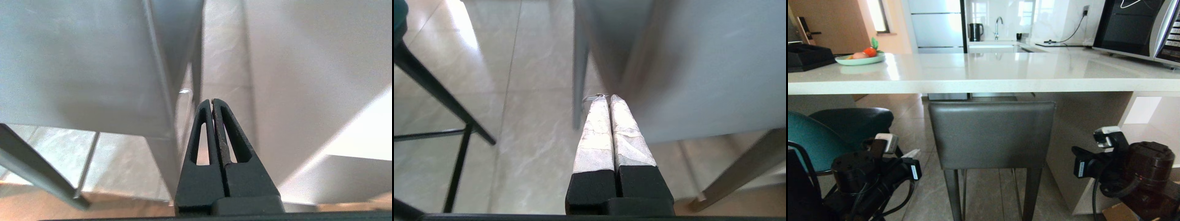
- The floor near [532, 122] or the surface at [551, 64]: which one is farther away from the camera?
= surface at [551, 64]
- The surface at [570, 19] or the surface at [704, 209]: which one is farther away from the camera?
= surface at [570, 19]
- The surface at [449, 57] or the surface at [462, 99]: which one is farther away from the camera?
= surface at [449, 57]
- The surface at [738, 147] or the surface at [467, 197]: which one is farther away from the camera?
= surface at [738, 147]
- What distance separates the floor near [532, 122] from the surface at [462, 99]? Measure in centimeters. Round it. Digits only.
= 37
- Measure the surface at [570, 19] to the surface at [738, 147], straight line. Measure in centimeters. Round it. Digits only.
= 135
